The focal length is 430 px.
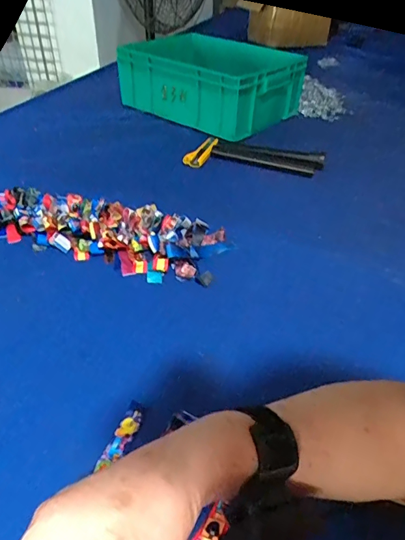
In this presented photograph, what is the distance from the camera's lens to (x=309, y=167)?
2.819 feet

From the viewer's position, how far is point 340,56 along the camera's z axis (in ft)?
4.430

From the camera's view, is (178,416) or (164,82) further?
(164,82)

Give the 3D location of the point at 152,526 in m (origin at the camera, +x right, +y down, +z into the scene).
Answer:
(-0.024, 0.123, 0.205)

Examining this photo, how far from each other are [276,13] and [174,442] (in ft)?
5.852

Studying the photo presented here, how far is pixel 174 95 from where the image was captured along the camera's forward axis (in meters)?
1.069

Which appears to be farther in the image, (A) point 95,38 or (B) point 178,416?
(A) point 95,38

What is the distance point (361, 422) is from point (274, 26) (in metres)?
1.697

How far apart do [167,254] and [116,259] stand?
8.4 cm

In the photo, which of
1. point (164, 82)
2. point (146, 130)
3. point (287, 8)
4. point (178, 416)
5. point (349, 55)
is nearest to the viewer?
point (178, 416)

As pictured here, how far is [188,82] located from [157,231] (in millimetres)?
509

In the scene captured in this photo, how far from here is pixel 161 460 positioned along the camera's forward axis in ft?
0.771

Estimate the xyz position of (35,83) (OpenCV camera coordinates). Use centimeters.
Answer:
(-78.8, -88.0, 201.4)

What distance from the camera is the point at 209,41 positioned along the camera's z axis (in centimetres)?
115.2

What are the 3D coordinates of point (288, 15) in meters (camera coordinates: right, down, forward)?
(0.325, -0.961, 1.609)

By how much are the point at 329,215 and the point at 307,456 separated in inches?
27.79

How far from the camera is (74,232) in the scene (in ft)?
2.161

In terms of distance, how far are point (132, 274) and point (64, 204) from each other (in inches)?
7.64

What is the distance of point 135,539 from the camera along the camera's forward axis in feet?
0.654

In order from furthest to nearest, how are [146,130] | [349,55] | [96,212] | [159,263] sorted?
[349,55] > [146,130] > [96,212] > [159,263]

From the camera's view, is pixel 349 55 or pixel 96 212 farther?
pixel 349 55

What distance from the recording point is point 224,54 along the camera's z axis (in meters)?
1.139

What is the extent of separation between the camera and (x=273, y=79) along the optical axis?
3.202ft
